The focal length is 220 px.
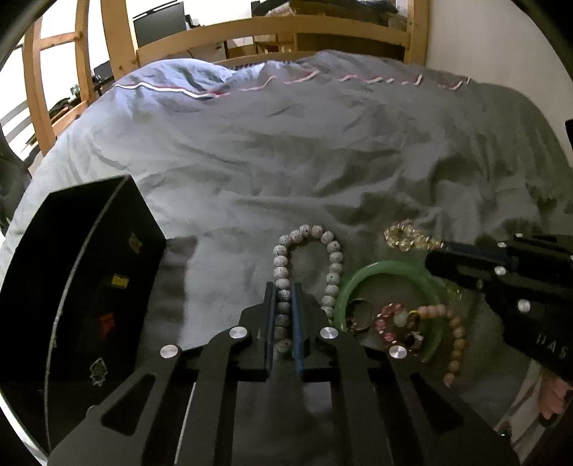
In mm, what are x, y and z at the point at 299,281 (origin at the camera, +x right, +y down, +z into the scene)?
(9, 25, 129)

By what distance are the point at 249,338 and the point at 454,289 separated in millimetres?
131

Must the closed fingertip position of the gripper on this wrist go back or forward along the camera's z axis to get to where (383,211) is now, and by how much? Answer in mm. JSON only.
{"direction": "forward", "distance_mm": 19}

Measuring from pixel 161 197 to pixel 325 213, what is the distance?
0.139 m

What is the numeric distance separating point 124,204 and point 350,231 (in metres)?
0.143

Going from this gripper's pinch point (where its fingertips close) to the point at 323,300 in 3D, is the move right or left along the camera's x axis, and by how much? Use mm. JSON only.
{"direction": "right", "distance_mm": 23}

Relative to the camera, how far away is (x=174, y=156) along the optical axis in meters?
0.192

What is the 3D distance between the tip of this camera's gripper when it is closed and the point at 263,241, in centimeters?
3.8

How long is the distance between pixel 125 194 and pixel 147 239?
0.121 feet

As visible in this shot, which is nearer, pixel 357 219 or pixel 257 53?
pixel 357 219

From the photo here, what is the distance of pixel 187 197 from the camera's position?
0.171 m

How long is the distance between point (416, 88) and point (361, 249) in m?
0.420

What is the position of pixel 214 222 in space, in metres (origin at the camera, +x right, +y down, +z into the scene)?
(-0.051, -0.012, 0.155)

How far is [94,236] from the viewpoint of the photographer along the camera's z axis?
0.078 metres

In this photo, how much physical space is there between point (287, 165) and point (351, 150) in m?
0.063

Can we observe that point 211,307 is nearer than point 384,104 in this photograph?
Yes

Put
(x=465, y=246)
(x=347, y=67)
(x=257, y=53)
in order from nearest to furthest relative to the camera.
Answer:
(x=465, y=246) < (x=347, y=67) < (x=257, y=53)

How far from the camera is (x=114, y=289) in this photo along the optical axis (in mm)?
91

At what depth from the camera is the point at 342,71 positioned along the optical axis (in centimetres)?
34.6

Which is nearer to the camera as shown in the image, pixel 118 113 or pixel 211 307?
pixel 211 307

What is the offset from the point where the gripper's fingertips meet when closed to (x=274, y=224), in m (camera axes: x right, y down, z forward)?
(-0.006, -0.044, 0.020)

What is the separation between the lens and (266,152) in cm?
19.8

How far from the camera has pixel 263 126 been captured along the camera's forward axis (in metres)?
0.223

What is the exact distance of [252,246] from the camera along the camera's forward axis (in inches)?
5.59

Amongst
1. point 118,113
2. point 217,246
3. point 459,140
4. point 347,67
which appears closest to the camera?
point 217,246

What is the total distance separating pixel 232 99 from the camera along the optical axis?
293 mm

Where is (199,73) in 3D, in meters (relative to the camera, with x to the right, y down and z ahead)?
(-0.171, -0.331, 0.328)
